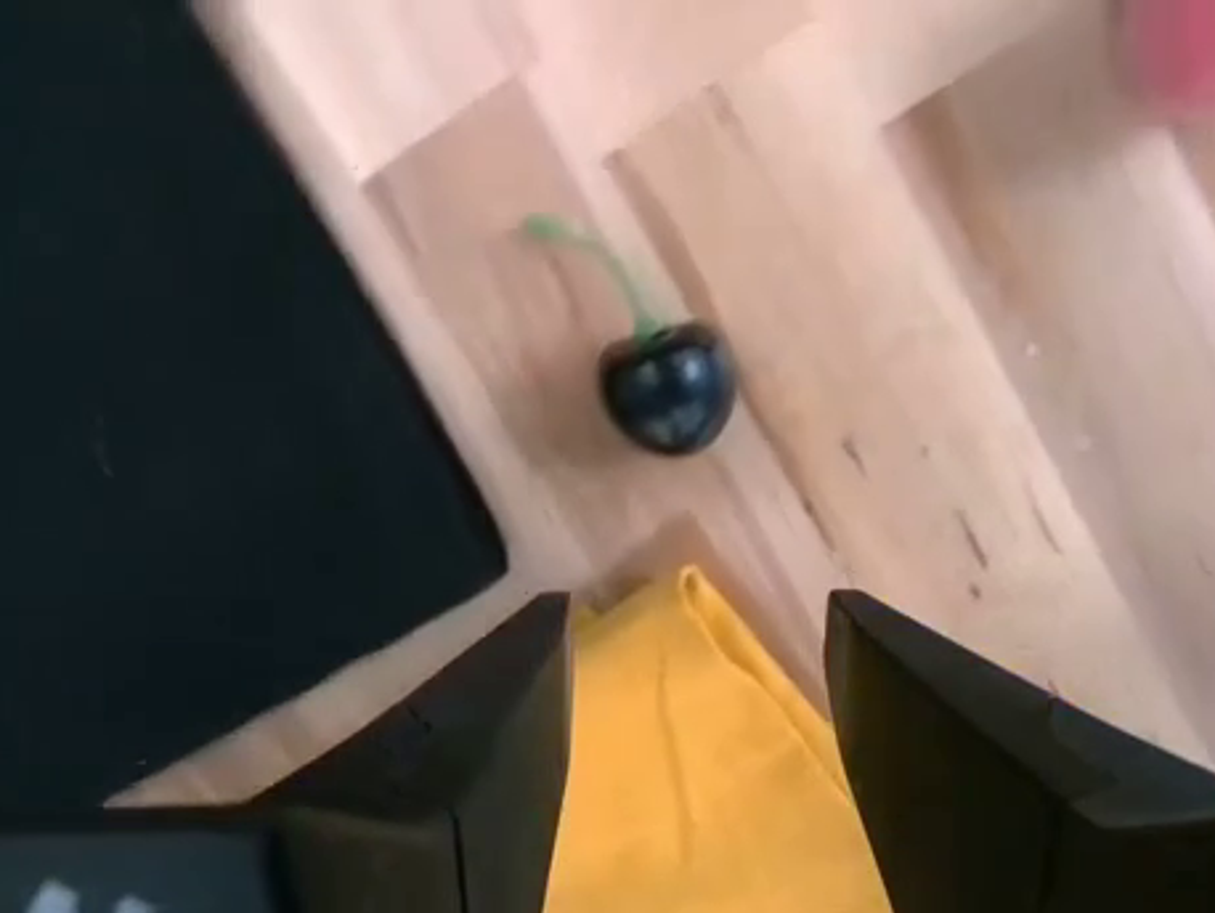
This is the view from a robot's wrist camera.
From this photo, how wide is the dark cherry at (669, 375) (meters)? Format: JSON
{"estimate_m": 0.023}
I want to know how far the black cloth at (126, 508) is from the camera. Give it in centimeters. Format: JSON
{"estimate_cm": 17.3}
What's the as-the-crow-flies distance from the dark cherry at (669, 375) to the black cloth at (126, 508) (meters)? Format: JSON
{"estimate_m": 0.113}
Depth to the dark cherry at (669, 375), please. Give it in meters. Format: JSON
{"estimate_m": 0.153}
